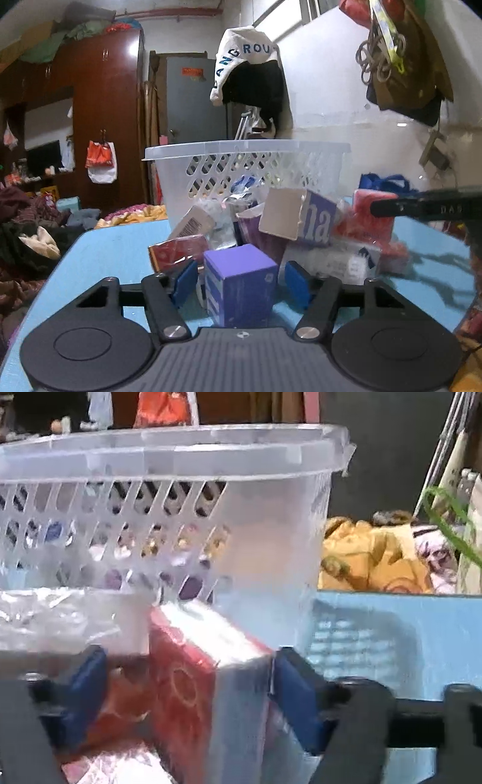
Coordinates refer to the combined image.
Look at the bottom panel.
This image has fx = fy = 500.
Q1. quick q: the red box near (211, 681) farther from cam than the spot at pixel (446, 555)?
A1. No

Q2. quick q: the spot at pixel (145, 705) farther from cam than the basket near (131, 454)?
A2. No

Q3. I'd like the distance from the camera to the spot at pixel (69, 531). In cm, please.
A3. Roughly 25.7 centimetres.

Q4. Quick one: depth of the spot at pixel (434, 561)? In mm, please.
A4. Approximately 1048 millimetres.

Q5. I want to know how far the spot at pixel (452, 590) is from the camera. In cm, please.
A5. Somewhere near 97.1 centimetres.

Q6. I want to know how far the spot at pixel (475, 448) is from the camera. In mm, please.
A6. The depth is 1602 millimetres.

